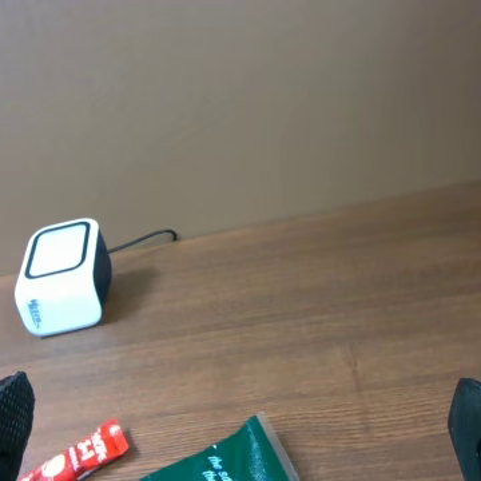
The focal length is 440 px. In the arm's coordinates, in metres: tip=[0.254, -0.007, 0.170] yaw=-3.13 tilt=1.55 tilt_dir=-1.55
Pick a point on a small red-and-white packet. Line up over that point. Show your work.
Small red-and-white packet: at (102, 448)
Going straight down, the gripper lands: below the image
Offset right in the image: about -0.140 m
Offset up in the image: about 0.143 m
Image right, in the arm's axes = (cos(yaw), sin(yaw)) = (cos(-3.13), sin(-3.13)) = (-1.000, -0.012)
Image up, in the arm's axes = (-sin(yaw), cos(yaw)) = (0.012, -1.000)
Move = offset right * image right + offset up * image up = -0.140 * (-1.000, -0.012) + 0.143 * (0.012, -1.000) = (0.142, -0.141) m
Goal = tip + move = (0.254, -0.007) + (0.142, -0.141) = (0.396, -0.148) m
Length of the move = sqrt(0.142^2 + (-0.141)^2) = 0.200 m
Lined up before moving (within 0.02 m)? 0.200 >= 0.02, so no
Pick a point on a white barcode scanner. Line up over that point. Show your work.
White barcode scanner: at (66, 269)
Going straight down, the gripper lands: below the image
Offset right in the image: about -0.224 m
Offset up in the image: about 0.338 m
Image right, in the arm's axes = (cos(yaw), sin(yaw)) = (cos(-3.13), sin(-3.13)) = (-1.000, -0.012)
Image up, in the arm's axes = (-sin(yaw), cos(yaw)) = (0.012, -1.000)
Move = offset right * image right + offset up * image up = -0.224 * (-1.000, -0.012) + 0.338 * (0.012, -1.000) = (0.228, -0.335) m
Goal = tip + move = (0.254, -0.007) + (0.228, -0.335) = (0.482, -0.342) m
Length of the move = sqrt(0.228^2 + (-0.335)^2) = 0.405 m
Lined up before moving (within 0.02 m)? 0.405 >= 0.02, so no
